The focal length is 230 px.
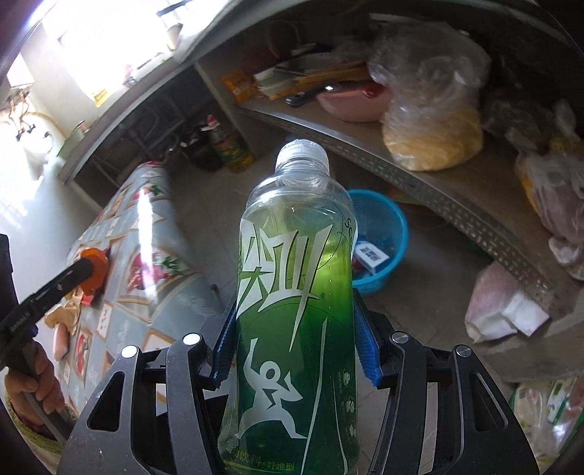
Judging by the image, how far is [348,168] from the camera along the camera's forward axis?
2.258ft

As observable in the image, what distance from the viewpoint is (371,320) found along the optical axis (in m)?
0.09

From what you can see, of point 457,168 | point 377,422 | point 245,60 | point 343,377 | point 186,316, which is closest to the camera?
point 343,377

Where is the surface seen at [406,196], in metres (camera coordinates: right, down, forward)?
(0.302, -0.125, 0.568)

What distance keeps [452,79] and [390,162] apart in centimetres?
19.5

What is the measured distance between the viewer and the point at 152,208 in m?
0.38

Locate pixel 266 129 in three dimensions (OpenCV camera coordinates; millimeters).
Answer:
(-164, -578, 1063)

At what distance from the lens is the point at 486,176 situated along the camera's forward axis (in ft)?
0.87

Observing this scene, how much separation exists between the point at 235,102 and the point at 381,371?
111.1 cm

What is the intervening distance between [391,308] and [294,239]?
0.56m

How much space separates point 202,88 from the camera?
112.0cm

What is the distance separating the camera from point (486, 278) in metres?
0.40

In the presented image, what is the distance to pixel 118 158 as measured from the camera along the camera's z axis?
1.18m

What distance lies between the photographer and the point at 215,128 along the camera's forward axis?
0.96m

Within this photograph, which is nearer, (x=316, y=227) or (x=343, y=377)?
(x=343, y=377)

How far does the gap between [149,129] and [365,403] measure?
1.74 m

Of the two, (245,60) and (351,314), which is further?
(245,60)
